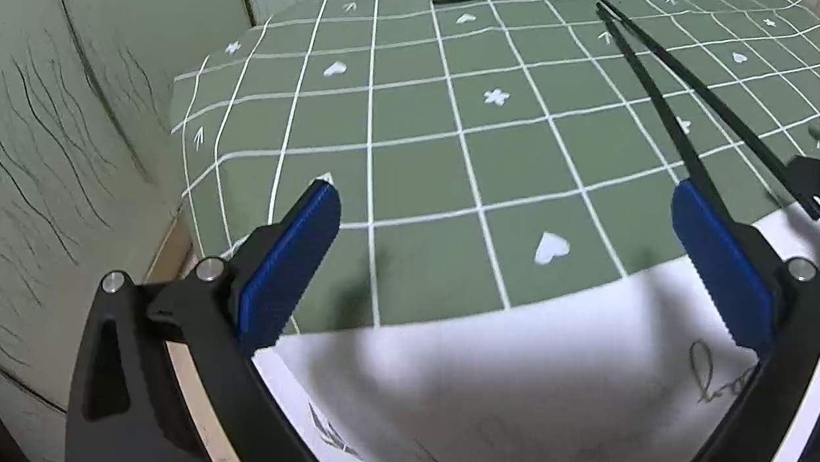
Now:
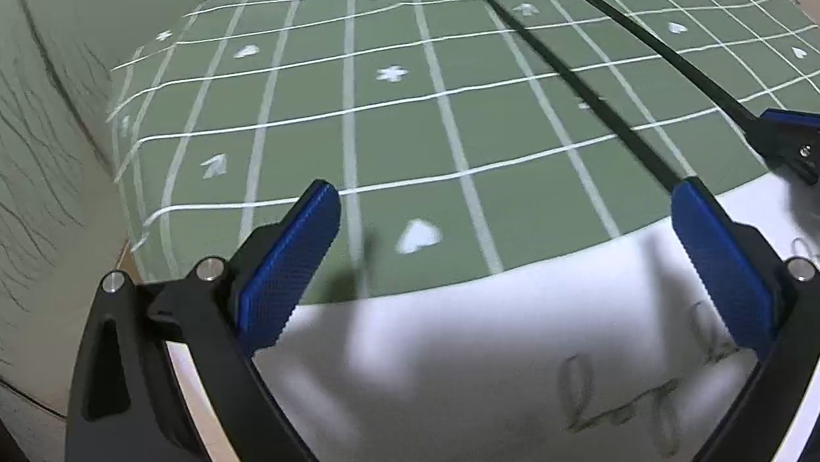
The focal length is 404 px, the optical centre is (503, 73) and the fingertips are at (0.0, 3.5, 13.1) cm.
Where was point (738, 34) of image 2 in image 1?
[790, 63]
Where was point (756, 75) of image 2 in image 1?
[809, 101]
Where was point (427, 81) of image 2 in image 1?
[530, 105]
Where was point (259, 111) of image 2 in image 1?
[359, 131]
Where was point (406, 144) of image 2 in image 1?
[515, 165]
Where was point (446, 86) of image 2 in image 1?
[549, 110]
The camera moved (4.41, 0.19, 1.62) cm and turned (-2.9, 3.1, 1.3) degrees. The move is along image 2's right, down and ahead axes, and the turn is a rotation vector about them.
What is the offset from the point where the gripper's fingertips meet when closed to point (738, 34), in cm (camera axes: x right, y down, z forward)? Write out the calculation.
In image 1: (790, 63)
Lens distortion: too large to triangulate
Depth ≈ 27.0 cm
Right of the camera ≈ 17.9 cm
Down from the camera ≈ -3.0 cm
Offset = (right, down, depth) − fingertips = (17.9, -3.0, 27.0) − (0.0, 3.5, 13.1) = (17.9, -6.5, 13.9) cm
If I closed now, would that point be between the fingertips? no
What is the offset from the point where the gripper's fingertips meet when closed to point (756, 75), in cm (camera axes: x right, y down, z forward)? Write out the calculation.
In image 1: (809, 101)
Lens distortion: too large to triangulate
Depth ≈ 23.0 cm
Right of the camera ≈ 16.8 cm
Down from the camera ≈ 0.1 cm
Offset = (right, down, depth) − fingertips = (16.8, 0.1, 23.0) − (0.0, 3.5, 13.1) = (16.8, -3.4, 9.9) cm
If I closed now, would that point be between the fingertips? no
